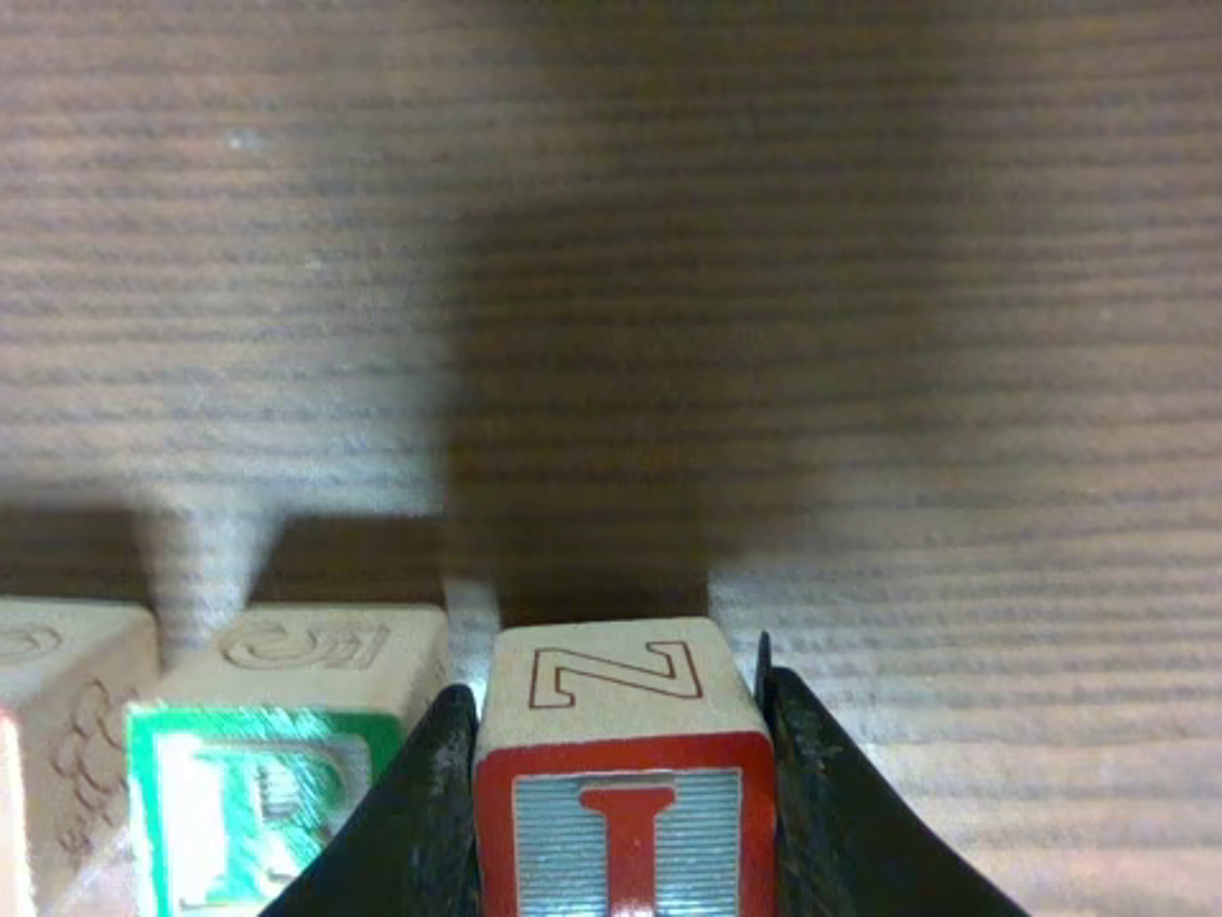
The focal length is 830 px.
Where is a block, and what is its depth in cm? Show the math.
Position in the image: (625, 755)
Endpoints: (477, 767), (772, 767)
Apparent size = 772 - 477 = 295 px
Physical size ≈ 2.9 cm
Depth = focal length × physical size / apparent size = 830 × 2.9 / 295 = 8.2 cm
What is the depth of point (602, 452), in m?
0.114
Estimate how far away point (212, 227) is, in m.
0.108
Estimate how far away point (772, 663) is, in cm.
11.9
